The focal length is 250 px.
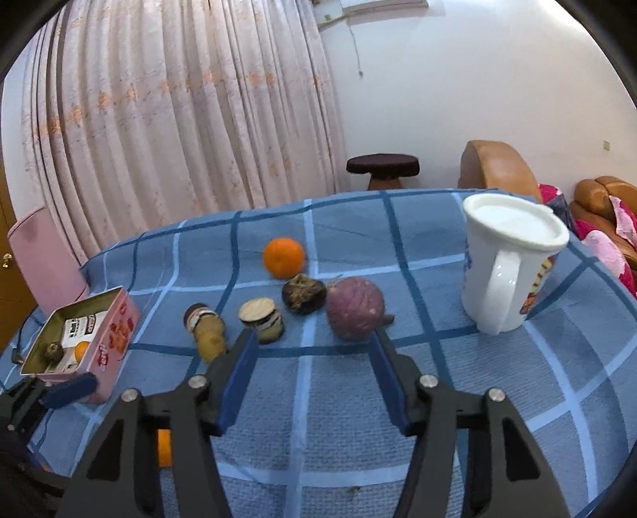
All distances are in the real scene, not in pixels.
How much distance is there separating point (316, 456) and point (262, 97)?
1.834 metres

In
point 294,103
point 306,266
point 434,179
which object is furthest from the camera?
point 434,179

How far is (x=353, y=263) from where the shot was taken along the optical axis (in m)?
0.285

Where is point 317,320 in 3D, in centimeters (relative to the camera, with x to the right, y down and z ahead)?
(0.6, 4.4, 22.2)

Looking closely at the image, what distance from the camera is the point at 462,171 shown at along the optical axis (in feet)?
4.773

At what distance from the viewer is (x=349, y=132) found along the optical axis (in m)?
2.183

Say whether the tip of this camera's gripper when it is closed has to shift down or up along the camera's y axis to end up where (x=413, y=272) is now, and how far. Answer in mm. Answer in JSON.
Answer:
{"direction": "up", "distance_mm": 37}

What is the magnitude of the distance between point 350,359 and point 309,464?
88 mm

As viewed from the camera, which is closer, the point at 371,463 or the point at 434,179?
the point at 371,463

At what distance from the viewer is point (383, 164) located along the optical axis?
5.614ft

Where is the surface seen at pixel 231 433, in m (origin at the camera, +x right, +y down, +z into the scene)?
(-0.055, 0.112, 0.138)

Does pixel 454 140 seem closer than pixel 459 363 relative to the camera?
No

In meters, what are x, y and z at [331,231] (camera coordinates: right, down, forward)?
(0.025, -0.052, 0.299)

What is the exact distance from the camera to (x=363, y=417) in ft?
0.449

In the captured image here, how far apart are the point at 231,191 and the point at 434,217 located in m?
1.295

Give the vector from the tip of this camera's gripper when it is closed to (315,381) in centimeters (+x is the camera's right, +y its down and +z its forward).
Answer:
(0.3, 4.3, 3.9)

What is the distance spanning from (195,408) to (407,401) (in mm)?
67

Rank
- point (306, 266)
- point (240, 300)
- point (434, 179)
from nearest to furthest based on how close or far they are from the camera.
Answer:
point (240, 300) → point (306, 266) → point (434, 179)

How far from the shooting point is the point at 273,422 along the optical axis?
14.3cm

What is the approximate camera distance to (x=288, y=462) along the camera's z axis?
0.383 feet

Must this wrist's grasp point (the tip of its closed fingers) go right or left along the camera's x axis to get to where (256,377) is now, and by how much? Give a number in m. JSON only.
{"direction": "left", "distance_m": 0.045}

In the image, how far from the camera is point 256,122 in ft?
4.503

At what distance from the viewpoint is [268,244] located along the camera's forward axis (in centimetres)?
27.8

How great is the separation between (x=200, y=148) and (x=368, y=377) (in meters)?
1.382

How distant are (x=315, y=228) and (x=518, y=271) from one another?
0.234 meters

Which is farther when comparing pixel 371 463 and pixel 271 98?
pixel 271 98

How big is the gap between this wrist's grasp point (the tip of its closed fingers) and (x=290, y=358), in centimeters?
7.2
